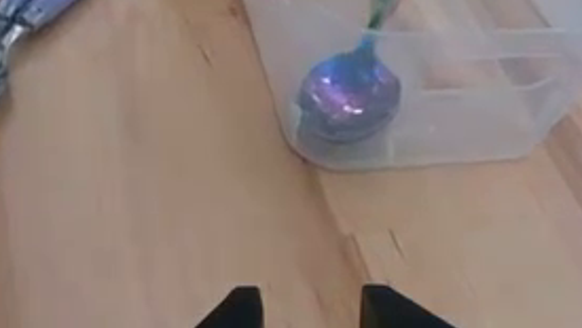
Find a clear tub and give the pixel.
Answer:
(515, 106)

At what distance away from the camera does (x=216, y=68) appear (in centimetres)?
32.2

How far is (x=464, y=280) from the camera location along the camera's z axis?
0.891 feet

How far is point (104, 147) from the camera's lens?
0.28m

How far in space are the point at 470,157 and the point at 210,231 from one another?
4.80 inches

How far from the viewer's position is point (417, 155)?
0.30m

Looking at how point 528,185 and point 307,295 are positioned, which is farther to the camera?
point 528,185

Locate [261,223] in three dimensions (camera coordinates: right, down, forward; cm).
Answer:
(-1.2, 2.4, 27.1)

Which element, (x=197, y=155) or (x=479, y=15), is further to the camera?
(x=479, y=15)

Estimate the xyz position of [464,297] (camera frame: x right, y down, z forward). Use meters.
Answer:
(0.067, 0.052, 0.266)

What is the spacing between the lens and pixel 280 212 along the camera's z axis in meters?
0.28

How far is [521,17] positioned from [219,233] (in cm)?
22.3

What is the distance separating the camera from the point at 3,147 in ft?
0.89

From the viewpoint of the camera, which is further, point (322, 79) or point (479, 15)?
point (479, 15)

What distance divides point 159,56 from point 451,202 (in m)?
0.15

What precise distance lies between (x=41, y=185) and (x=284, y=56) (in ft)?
0.36

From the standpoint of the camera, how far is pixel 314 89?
26.9 cm

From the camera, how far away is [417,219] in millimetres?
287
